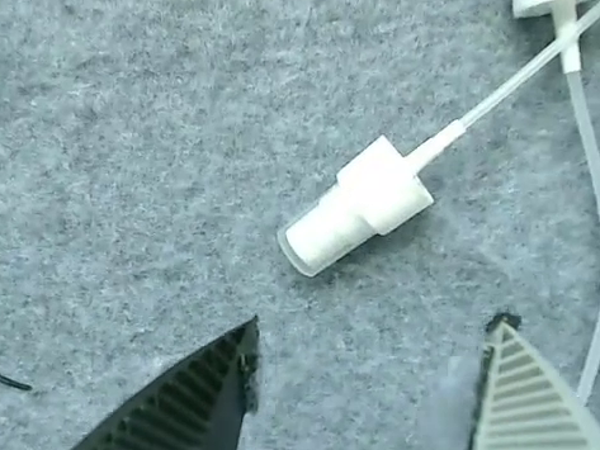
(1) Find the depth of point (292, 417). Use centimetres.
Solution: around 17.8 centimetres
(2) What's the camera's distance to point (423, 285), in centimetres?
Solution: around 17.0 centimetres
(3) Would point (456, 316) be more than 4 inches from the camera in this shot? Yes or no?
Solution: yes
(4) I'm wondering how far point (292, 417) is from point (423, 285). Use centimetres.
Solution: around 5.8 centimetres
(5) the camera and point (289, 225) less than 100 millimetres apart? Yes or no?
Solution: no
